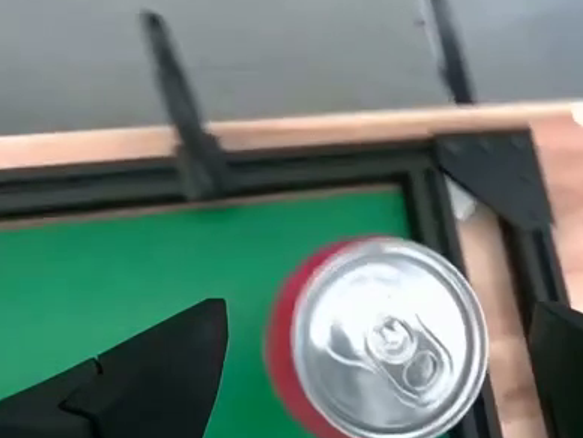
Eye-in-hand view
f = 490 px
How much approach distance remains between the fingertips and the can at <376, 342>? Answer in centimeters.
roughly 2.4cm

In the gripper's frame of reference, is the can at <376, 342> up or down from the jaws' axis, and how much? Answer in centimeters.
2.1cm down

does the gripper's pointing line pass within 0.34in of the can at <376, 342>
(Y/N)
N

